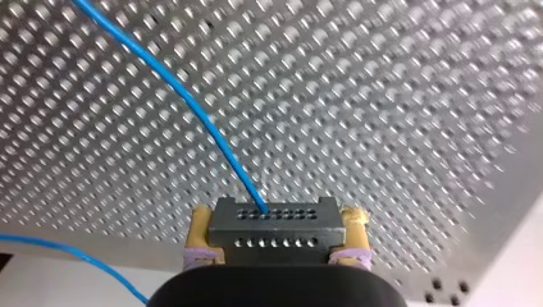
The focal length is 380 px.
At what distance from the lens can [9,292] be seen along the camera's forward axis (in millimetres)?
466

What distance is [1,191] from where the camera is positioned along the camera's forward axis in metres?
0.382

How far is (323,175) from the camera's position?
326 mm

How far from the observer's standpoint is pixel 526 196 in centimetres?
31.5

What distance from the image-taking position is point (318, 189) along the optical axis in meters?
0.335

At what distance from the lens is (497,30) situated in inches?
9.31

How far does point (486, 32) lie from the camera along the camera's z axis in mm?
238

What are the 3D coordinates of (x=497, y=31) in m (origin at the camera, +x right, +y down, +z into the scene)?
(0.137, -0.082, 0.237)

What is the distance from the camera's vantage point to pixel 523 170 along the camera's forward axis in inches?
11.81

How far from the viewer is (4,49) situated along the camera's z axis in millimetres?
280
